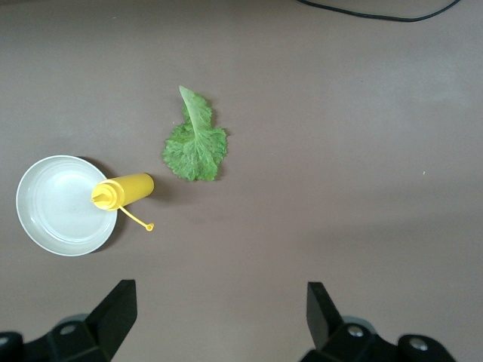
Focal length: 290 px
Tapping the leaf on its right side as the camera sees it: will that move the leaf away from the yellow squeeze bottle at (113,194)?
no

Sliding the yellow squeeze bottle at (113,194) straight sideways out of the frame, which way is the longer trip, left or right?
right

